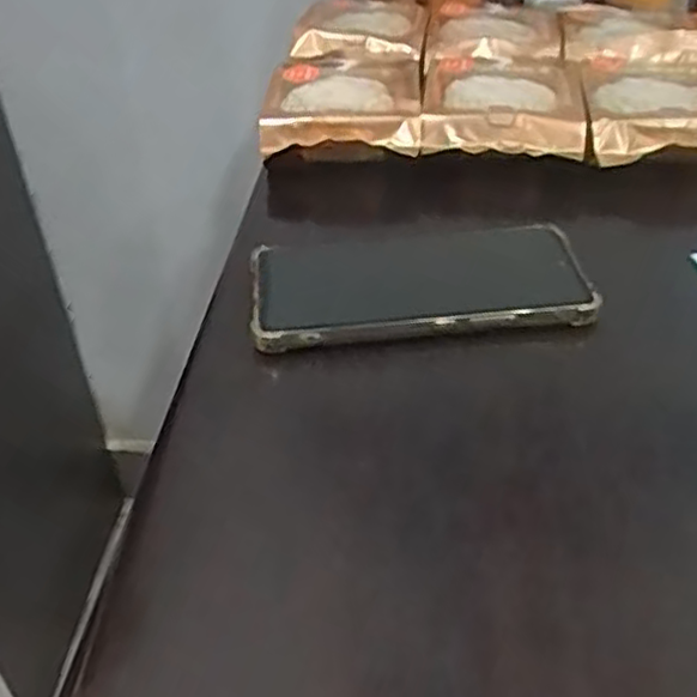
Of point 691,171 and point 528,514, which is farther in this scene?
point 691,171

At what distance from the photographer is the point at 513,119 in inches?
19.04

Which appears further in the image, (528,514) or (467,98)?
(467,98)

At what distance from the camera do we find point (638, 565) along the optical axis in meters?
0.278

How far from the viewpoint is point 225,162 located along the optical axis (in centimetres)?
94.2

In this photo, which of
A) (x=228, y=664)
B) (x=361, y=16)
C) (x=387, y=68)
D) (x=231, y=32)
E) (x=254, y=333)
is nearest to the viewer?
(x=228, y=664)

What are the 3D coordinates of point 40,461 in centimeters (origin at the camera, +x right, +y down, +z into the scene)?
(-44.2, 16.2, 118.1)

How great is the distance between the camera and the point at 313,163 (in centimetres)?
50.7

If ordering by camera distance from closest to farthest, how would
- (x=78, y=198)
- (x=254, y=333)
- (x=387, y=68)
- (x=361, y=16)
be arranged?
(x=254, y=333), (x=387, y=68), (x=361, y=16), (x=78, y=198)

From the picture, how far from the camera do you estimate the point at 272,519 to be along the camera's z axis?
0.989 feet

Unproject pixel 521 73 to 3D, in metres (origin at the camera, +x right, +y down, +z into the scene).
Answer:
(0.116, -0.185, 0.541)

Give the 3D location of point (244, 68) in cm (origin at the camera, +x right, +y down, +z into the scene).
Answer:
(-11.1, -30.0, 86.8)

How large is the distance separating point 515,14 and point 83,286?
0.731 meters

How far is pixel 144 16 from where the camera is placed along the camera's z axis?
36.30 inches

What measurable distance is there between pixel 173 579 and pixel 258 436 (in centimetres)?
7.6

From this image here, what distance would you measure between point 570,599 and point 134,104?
87.3 cm

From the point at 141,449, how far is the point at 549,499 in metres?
1.015

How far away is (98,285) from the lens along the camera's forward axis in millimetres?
1125

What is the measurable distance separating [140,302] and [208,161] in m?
0.250

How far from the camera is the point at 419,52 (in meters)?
0.584

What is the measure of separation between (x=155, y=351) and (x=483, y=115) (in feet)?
2.477

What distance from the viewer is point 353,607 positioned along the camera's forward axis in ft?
0.889

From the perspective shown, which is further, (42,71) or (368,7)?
(42,71)
